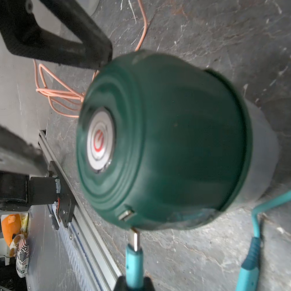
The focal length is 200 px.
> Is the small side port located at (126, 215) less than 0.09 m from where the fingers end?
Yes.
